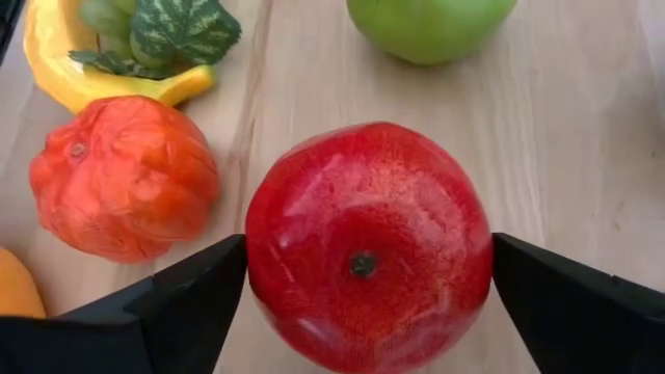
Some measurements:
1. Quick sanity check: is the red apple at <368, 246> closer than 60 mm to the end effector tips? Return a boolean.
True
